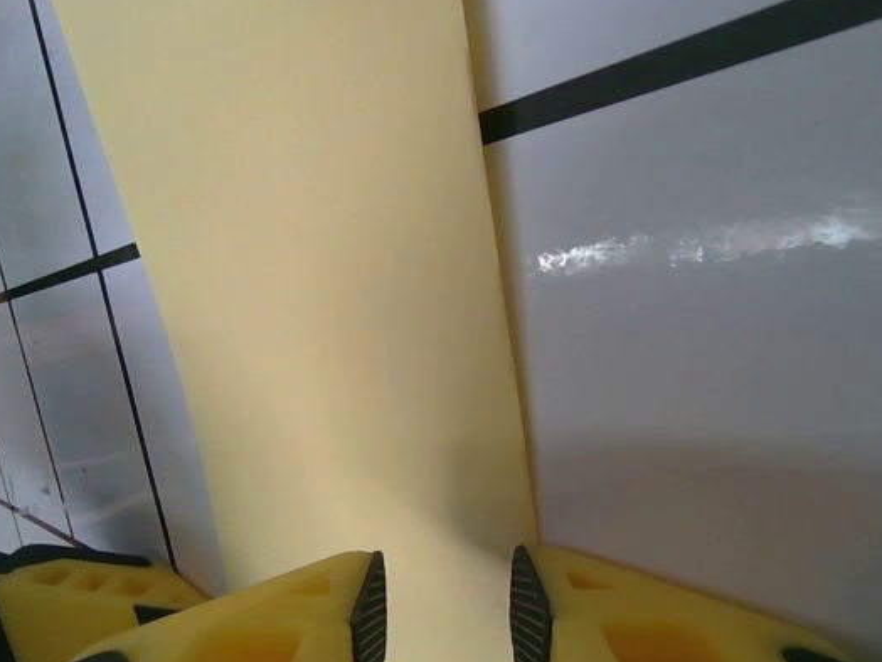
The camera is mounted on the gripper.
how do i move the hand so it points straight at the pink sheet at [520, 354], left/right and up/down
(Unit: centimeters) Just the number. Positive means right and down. Can't see any pink sheet.
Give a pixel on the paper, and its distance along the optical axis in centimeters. [303, 229], 11.2 centimetres
